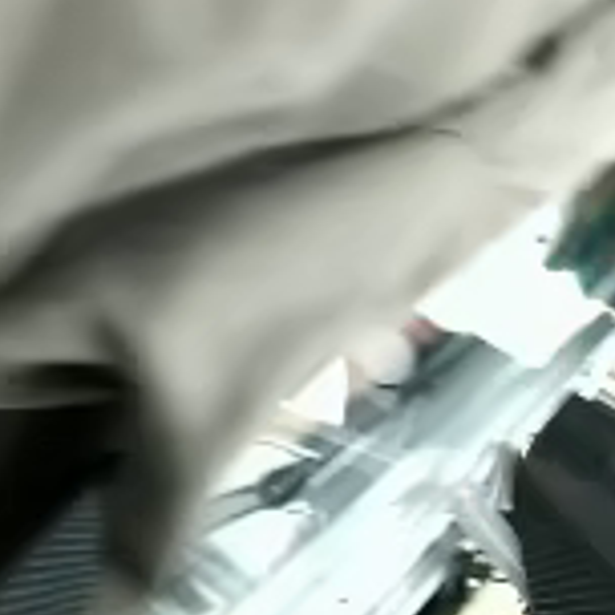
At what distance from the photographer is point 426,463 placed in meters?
0.653

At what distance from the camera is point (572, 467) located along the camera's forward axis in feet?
2.652

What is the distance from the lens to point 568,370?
874mm

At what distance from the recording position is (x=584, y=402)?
2.808ft

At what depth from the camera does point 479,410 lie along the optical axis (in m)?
0.697

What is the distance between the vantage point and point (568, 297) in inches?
30.47

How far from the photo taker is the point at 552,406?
0.835 metres

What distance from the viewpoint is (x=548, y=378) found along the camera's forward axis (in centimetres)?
83.9
